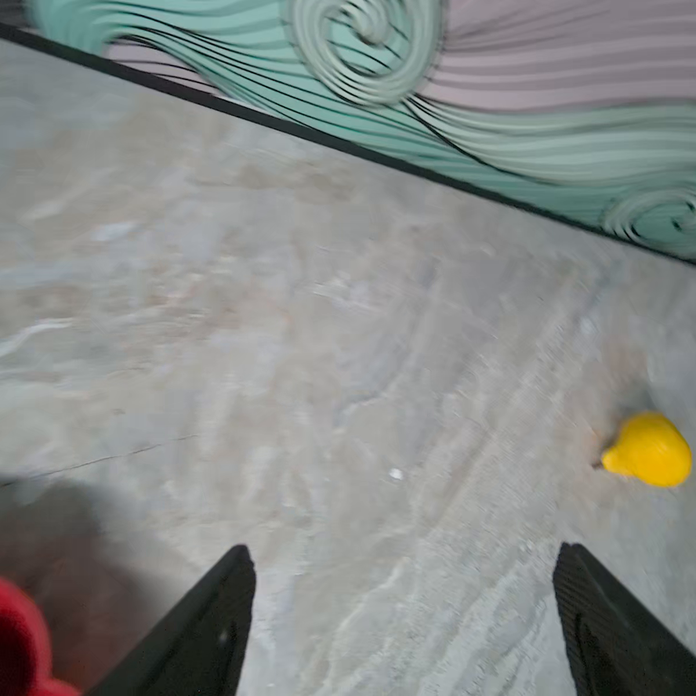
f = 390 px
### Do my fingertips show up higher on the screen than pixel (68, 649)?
Yes

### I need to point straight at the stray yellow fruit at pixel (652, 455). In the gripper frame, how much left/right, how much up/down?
Right 19.9 centimetres, down 12.6 centimetres

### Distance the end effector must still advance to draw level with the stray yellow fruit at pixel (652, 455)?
17.5 centimetres

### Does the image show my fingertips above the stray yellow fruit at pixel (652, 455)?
No

